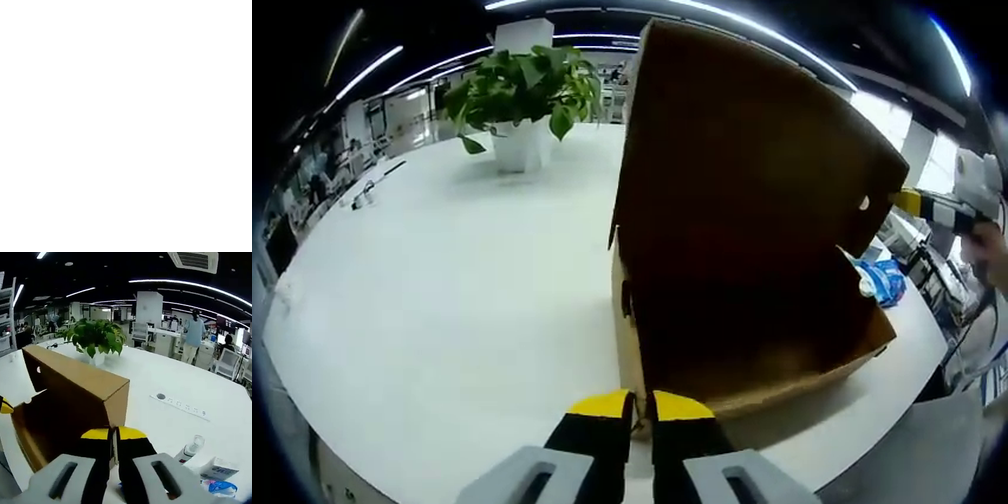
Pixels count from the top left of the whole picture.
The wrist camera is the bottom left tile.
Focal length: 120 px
[INFO] the small bottle at pixel 189,448/the point at 179,402 closer to camera: the small bottle at pixel 189,448
[INFO] the point at 36,458 range from camera: 0.2 m
[INFO] distance camera to the point at 173,325: 4.5 m
[INFO] Euclidean the point at 36,458–the small bottle at pixel 189,448: 0.4 m
[INFO] the point at 153,337 camera depth: 3.5 m
[INFO] depth to the point at 170,330: 4.5 m
[INFO] lens-to-point at 141,283 distance: 3.8 m
[INFO] camera-to-point at 102,317 distance: 5.7 m
